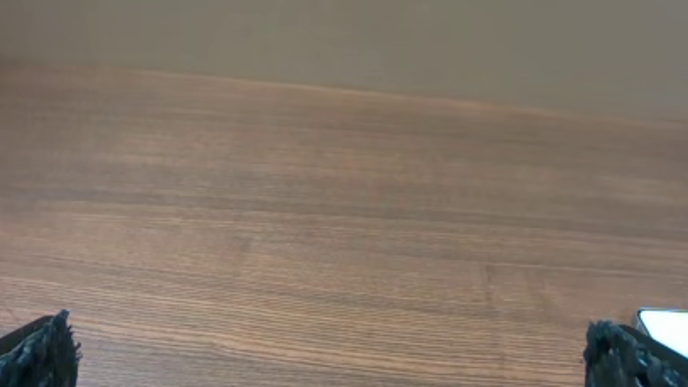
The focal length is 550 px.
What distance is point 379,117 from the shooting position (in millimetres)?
573

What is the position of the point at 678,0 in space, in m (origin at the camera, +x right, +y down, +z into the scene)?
(0.344, -0.198, 0.547)

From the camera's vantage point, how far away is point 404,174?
483mm

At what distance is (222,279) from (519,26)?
0.415 meters

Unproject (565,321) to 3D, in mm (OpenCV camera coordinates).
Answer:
(139, 80, 349)

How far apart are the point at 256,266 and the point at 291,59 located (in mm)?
316

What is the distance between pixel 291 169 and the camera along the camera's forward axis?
0.476 metres

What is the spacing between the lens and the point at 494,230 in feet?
1.389

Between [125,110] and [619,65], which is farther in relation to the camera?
[619,65]

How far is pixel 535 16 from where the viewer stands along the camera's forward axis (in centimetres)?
56.7

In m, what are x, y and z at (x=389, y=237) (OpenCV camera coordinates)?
(0.033, 0.032, 0.408)

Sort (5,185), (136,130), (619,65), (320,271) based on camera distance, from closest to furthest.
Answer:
1. (320,271)
2. (5,185)
3. (136,130)
4. (619,65)

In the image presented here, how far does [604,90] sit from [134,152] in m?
0.500

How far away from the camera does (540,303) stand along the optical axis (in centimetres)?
36.2

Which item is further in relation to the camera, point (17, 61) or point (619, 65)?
point (17, 61)

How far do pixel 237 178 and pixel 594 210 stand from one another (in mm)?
298

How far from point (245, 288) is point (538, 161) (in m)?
0.311

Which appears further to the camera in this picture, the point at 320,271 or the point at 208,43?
the point at 208,43

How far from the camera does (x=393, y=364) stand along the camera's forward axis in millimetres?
313

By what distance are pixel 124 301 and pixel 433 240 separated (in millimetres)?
214

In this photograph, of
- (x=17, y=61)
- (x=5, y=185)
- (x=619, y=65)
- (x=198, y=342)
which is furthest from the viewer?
(x=17, y=61)

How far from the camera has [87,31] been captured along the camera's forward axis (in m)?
0.616

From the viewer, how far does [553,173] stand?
501mm
